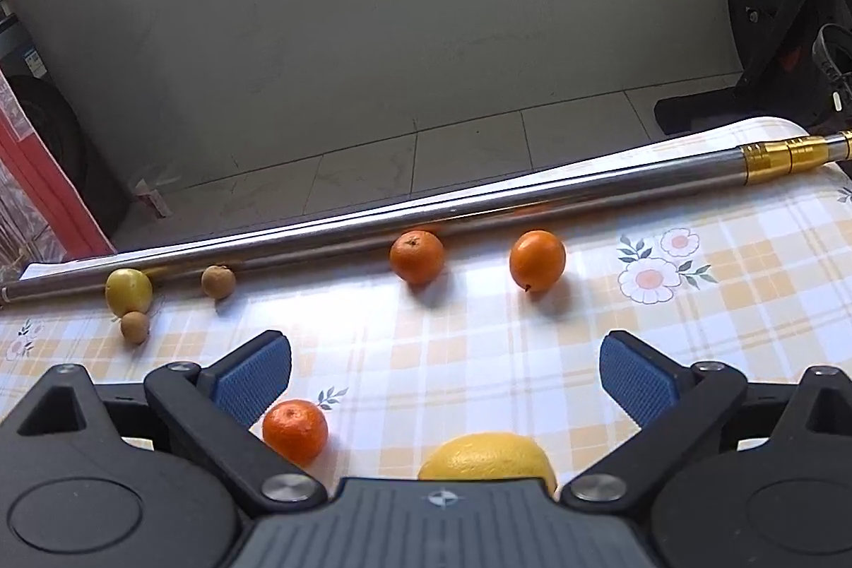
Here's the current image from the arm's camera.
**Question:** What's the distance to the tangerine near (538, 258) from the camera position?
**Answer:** roughly 31.4 cm

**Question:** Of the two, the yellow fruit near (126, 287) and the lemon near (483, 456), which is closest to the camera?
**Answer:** the lemon

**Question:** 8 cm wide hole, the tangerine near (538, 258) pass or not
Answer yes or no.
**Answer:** yes

